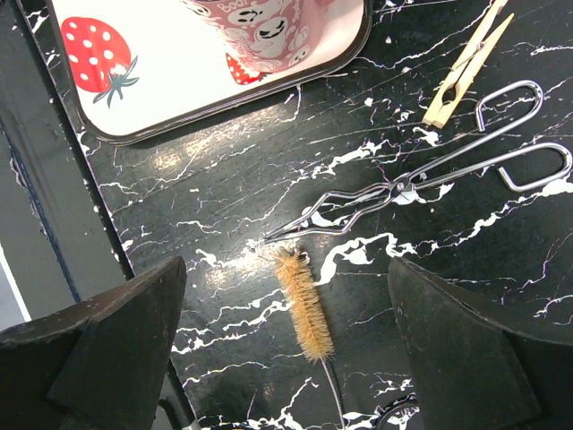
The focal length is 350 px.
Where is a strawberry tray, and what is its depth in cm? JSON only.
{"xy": [167, 73], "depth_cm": 30.5}
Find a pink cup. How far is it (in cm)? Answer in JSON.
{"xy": [271, 35], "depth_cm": 22.0}
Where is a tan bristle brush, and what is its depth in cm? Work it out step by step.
Pixel: (293, 270)
Edges: (299, 342), (329, 333)
Span in pixels = √((329 - 299)² + (342 - 333)²) = 31 px
True span ≈ 2.6 cm
Distance from the camera = focal length × true span / span in pixels = 350 × 2.6 / 31 = 29.4 cm
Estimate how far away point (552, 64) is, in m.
0.251
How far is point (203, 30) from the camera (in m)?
0.296
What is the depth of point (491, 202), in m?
0.265
